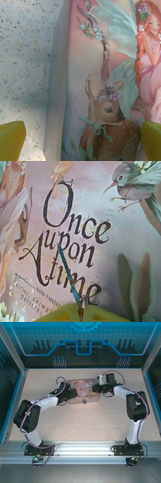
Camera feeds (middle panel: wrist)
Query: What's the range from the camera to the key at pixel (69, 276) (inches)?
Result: About 4.5 in
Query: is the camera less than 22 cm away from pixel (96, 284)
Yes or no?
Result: Yes
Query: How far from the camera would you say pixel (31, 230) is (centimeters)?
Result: About 14.6 cm
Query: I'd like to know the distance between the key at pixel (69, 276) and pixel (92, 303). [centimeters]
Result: About 2.0 cm
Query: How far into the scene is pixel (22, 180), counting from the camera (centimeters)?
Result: About 16.5 cm
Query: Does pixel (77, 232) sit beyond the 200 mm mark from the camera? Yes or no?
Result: No
